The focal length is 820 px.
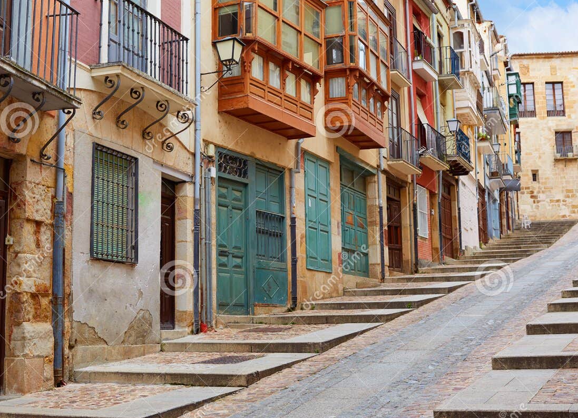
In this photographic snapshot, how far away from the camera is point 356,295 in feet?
59.1

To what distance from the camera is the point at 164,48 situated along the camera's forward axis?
12.2 metres

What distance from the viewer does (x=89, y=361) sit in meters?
10.1

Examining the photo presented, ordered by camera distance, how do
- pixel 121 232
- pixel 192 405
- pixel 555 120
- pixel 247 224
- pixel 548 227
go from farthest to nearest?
pixel 555 120, pixel 548 227, pixel 247 224, pixel 121 232, pixel 192 405

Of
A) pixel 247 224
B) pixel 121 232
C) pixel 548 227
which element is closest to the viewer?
pixel 121 232

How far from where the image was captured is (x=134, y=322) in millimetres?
11179

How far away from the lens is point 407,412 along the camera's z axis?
747 cm

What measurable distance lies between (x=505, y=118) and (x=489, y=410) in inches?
1538

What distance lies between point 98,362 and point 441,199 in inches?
720

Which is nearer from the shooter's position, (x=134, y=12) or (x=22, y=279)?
(x=22, y=279)

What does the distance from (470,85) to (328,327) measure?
2162cm

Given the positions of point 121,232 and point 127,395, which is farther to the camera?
point 121,232

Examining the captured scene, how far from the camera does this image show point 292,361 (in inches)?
400

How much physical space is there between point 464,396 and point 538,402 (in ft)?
2.37

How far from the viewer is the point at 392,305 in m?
15.3

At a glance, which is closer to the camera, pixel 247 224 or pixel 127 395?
pixel 127 395

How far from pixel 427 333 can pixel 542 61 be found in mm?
47621

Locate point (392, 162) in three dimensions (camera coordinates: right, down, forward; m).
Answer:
(2.68, -1.22, 21.45)

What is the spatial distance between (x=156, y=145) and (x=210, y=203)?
5.75 feet

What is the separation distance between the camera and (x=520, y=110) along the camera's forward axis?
183ft

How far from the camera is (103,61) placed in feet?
35.5

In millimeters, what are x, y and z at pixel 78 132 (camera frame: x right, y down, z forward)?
(-2658, -973, 10275)

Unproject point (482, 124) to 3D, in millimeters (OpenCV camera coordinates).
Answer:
(8150, -3557, 34949)
